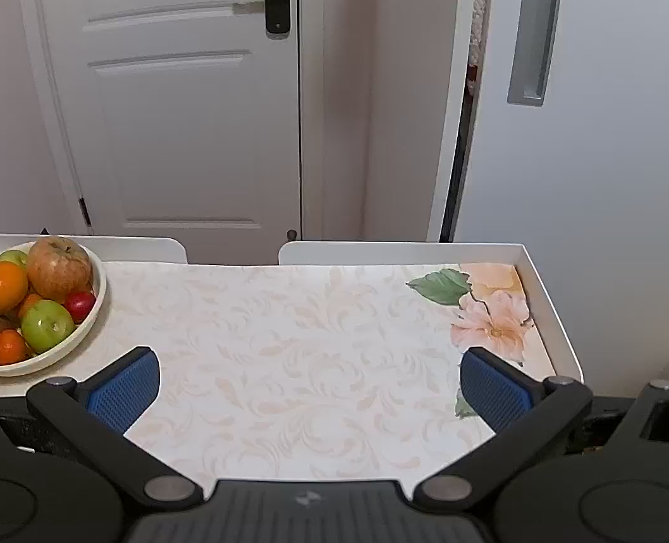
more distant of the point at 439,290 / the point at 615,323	the point at 615,323
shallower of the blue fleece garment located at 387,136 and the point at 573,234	not in this picture
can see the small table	true
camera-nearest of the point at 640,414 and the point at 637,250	the point at 640,414
